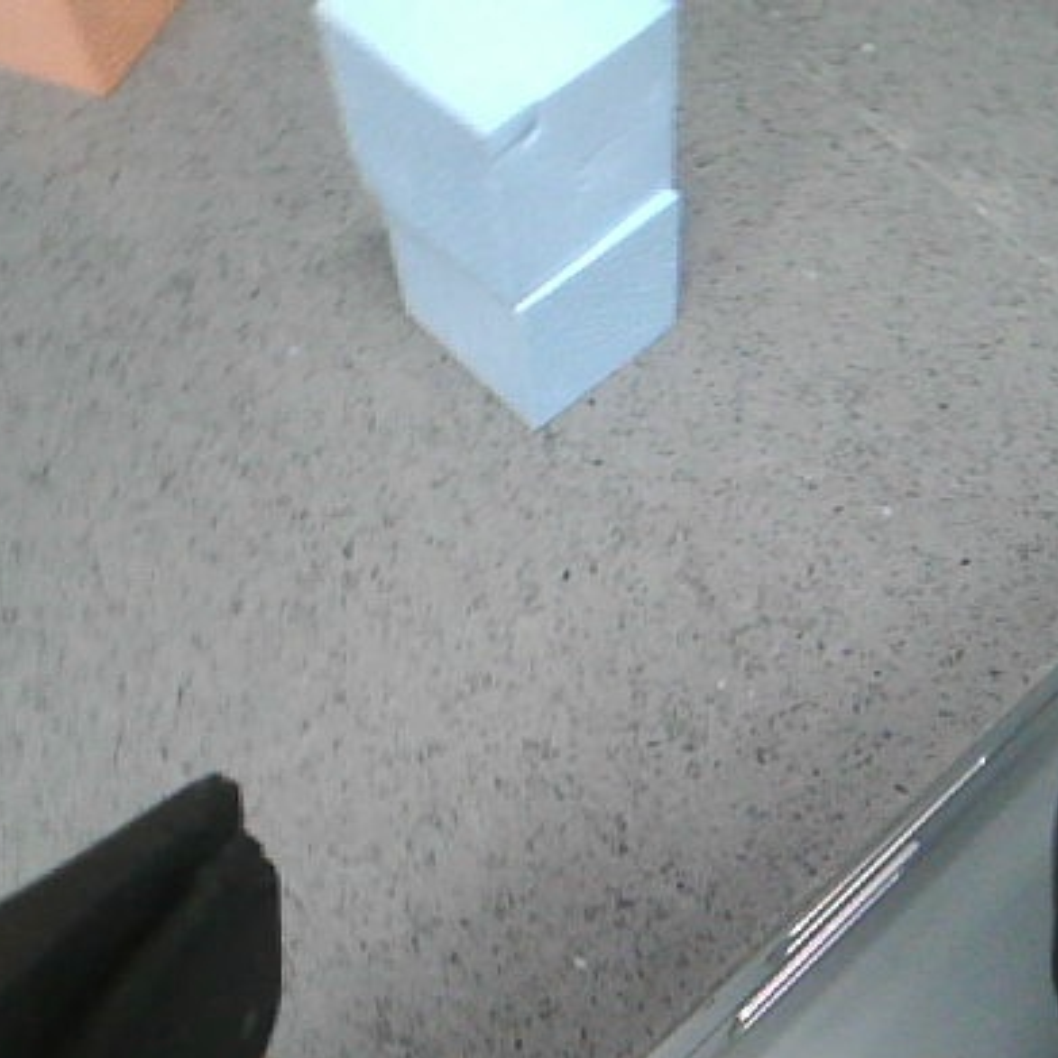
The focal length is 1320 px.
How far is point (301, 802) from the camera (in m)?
0.341
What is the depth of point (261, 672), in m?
0.357
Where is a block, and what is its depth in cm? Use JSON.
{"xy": [510, 123], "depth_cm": 29.4}
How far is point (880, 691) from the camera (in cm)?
36.3
